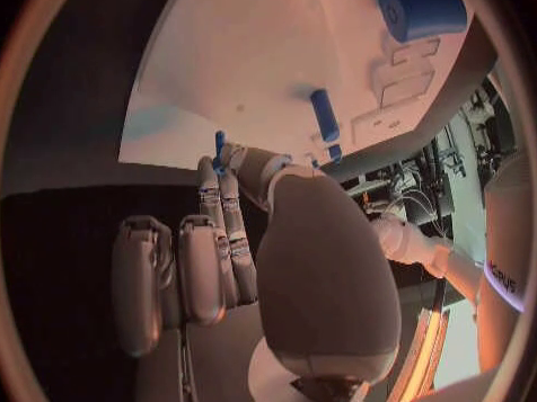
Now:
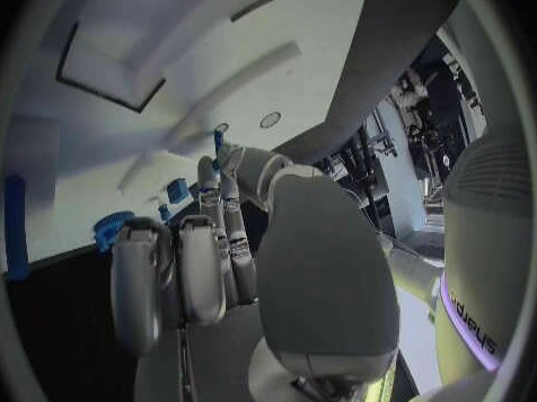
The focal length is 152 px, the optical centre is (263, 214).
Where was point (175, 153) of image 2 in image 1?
[352, 129]
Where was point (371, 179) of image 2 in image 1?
[440, 188]
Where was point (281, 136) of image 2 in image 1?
[389, 135]
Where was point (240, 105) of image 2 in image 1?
[390, 116]
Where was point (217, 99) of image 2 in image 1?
[385, 111]
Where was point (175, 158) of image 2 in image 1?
[349, 131]
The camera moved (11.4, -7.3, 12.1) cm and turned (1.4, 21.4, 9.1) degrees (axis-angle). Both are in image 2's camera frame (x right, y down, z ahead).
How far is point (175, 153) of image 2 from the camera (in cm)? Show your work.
In image 1: (352, 129)
Lens distortion: too large to triangulate
Depth by eye ≈ 11.4 cm
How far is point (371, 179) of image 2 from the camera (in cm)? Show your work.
In image 1: (440, 188)
Lens distortion: too large to triangulate
Depth by eye ≈ 52.0 cm
